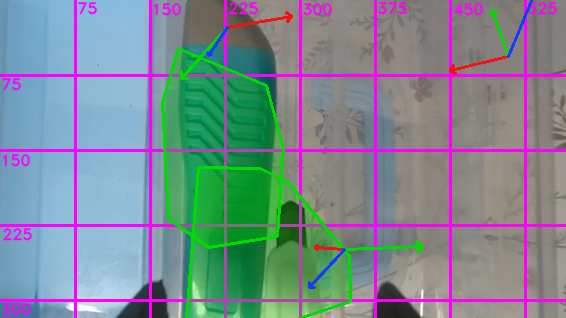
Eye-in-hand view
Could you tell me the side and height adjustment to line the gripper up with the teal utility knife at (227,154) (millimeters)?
In the plane at right angles to the fingers, the tool must move to align with the teal utility knife at (227,154) by 13 mm to the left and 24 mm up.
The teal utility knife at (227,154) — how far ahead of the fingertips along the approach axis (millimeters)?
The teal utility knife at (227,154) lies ahead of the gripper tips, along the gripper axis, by 34 mm.
